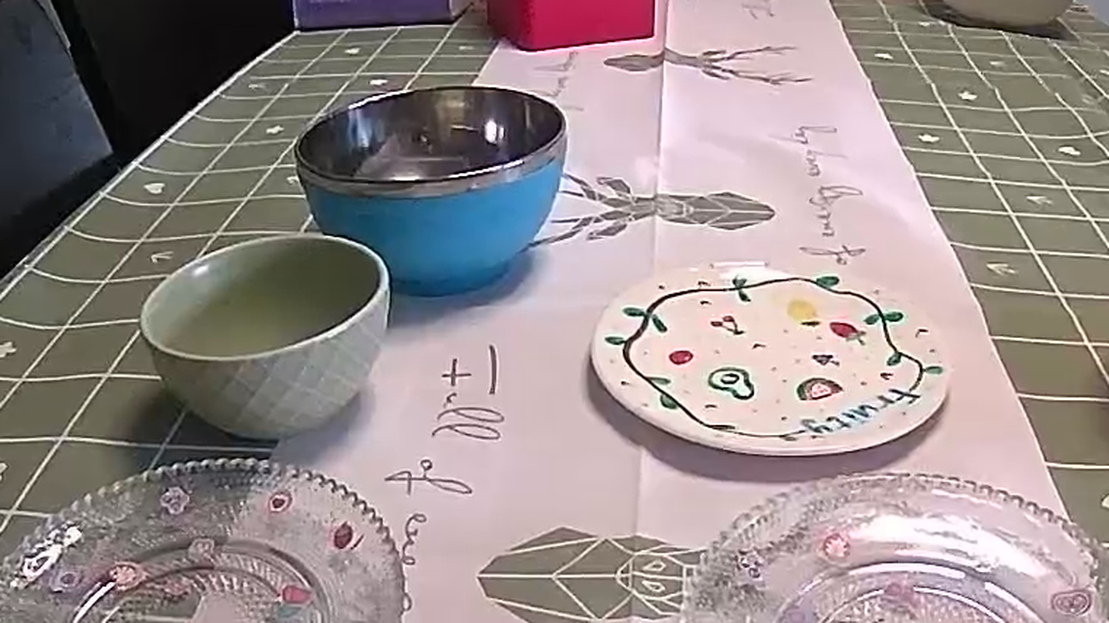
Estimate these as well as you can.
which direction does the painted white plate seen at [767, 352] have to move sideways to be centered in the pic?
Left
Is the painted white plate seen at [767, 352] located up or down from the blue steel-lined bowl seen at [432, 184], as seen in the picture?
Down
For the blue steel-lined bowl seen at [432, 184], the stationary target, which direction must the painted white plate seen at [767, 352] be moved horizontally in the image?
Left
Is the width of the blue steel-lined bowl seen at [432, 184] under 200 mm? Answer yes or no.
Yes
